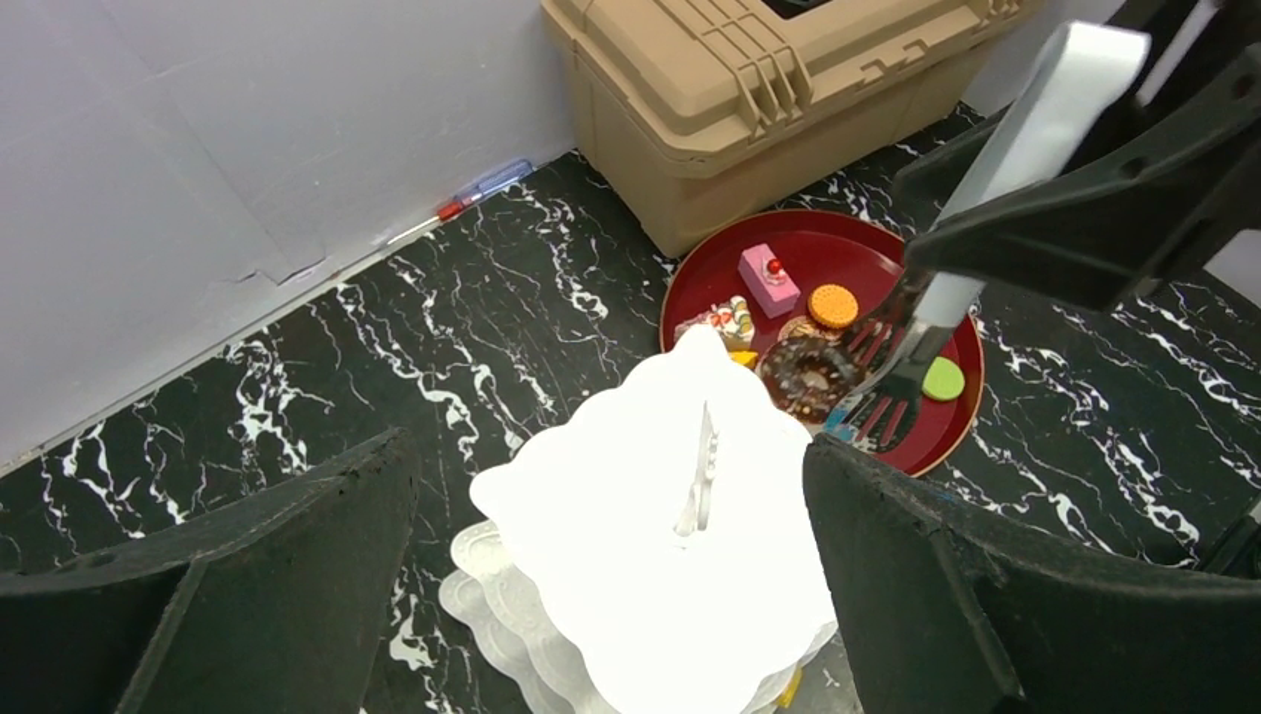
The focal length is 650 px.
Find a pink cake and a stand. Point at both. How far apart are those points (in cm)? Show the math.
Pink cake: at (769, 277), depth ~ 61.8 cm
Stand: at (669, 549), depth ~ 29.3 cm
Difference across the image ~ 20.6 cm
Depth difference = 61.8 - 29.3 = 32.5 cm
Total distance = sqrt(difference across the image**2 + depth difference**2) = sqrt(20.6**2 + 32.5**2) = 38.5 cm
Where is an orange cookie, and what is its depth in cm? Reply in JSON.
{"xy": [833, 305], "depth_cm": 63.1}
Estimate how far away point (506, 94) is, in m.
0.659
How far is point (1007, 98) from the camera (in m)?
0.765
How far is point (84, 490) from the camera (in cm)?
56.3
